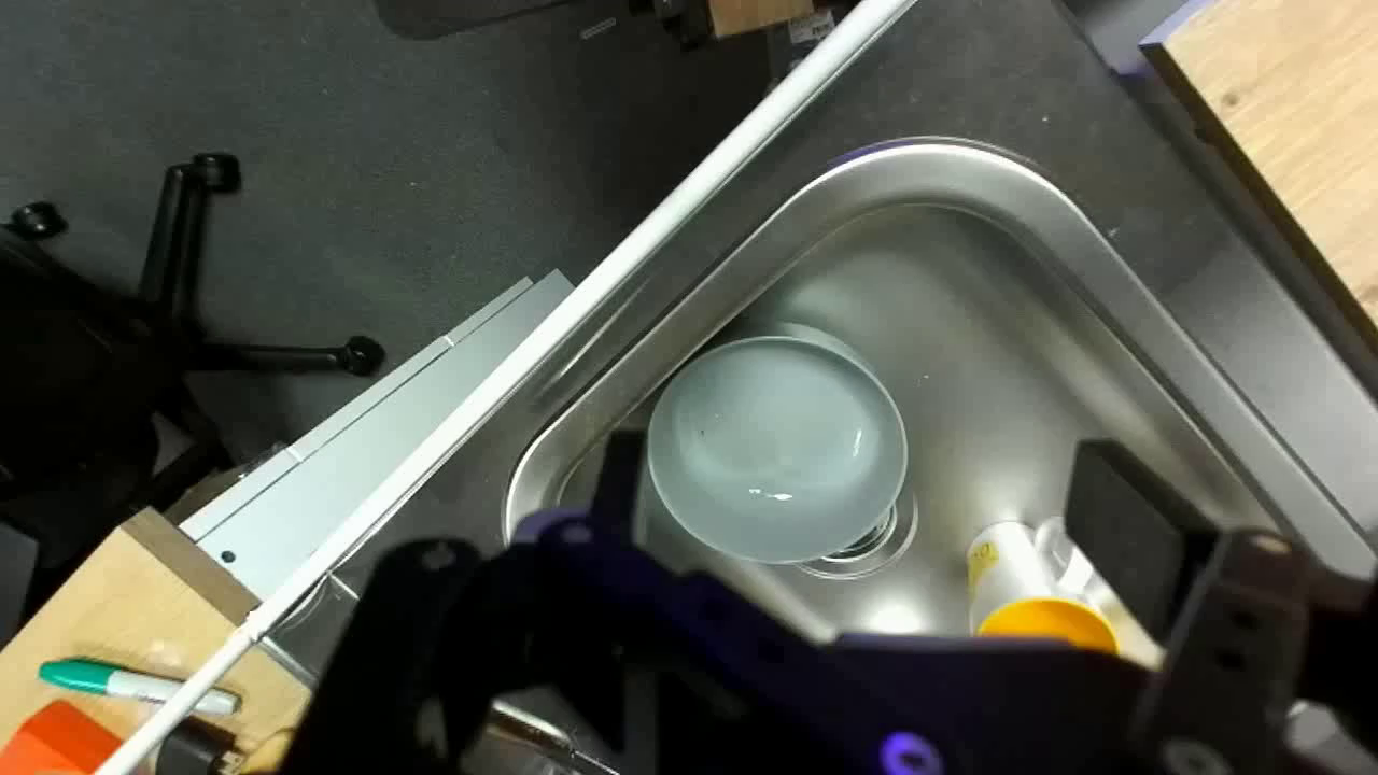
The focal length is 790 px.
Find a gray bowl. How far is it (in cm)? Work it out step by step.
Location: (777, 453)
Opposite edges: (777, 336), (777, 565)
Apparent size = 565 - 336 = 229 px
Real size ≈ 16.8 cm
Depth = focal length · real size / apparent size = 790 · 16.8 / 229 = 58.0 cm
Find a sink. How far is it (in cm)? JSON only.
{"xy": [970, 306], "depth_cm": 55.2}
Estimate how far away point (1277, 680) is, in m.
0.08
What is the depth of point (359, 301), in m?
1.40
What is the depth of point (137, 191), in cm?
135.9
